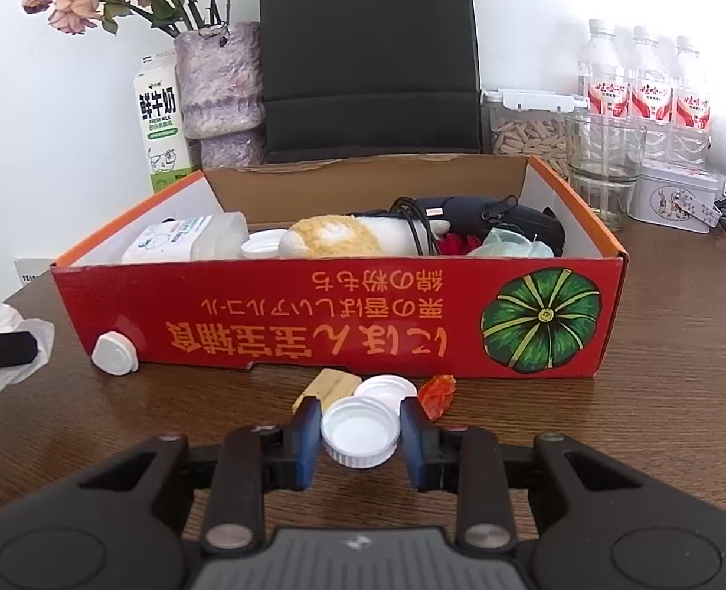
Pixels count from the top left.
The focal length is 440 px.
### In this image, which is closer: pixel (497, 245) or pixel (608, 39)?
Pixel (497, 245).

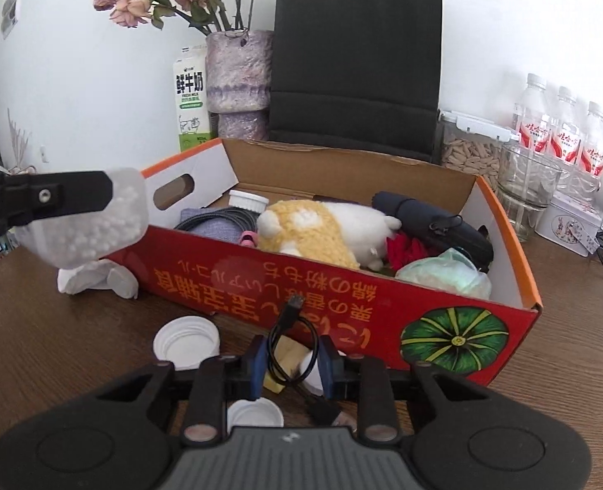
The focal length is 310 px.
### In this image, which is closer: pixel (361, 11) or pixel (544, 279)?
Pixel (544, 279).

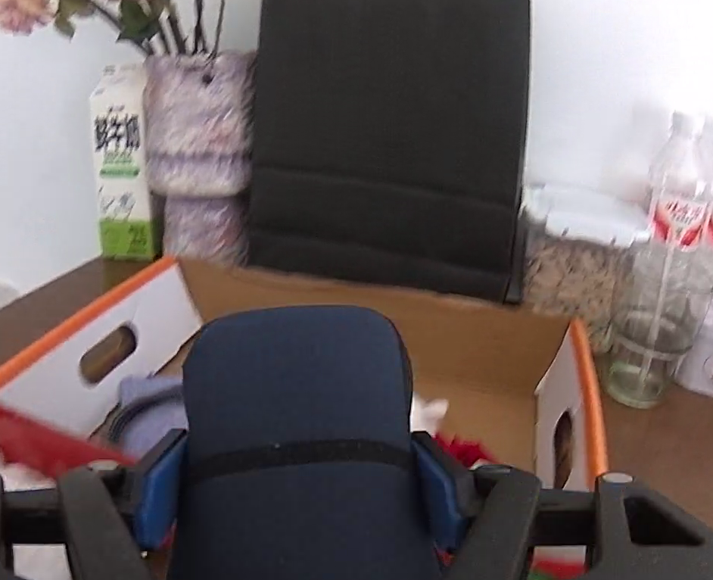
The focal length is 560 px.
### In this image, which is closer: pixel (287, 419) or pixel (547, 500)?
Pixel (547, 500).

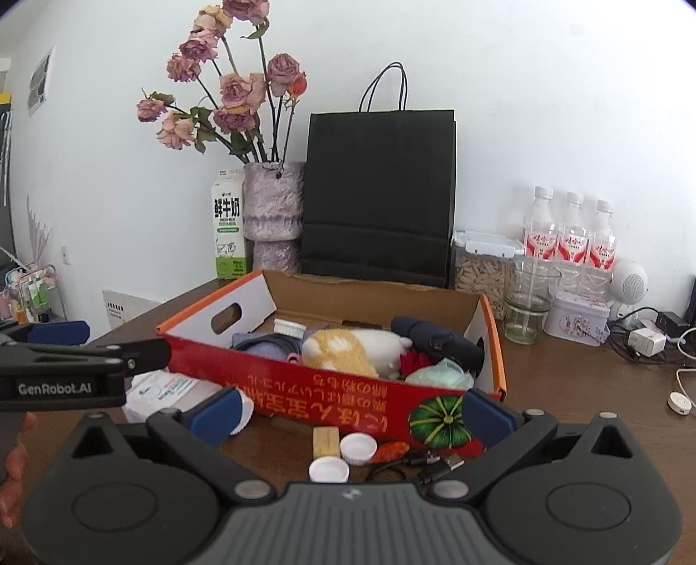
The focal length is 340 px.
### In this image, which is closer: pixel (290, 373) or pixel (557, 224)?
Pixel (290, 373).

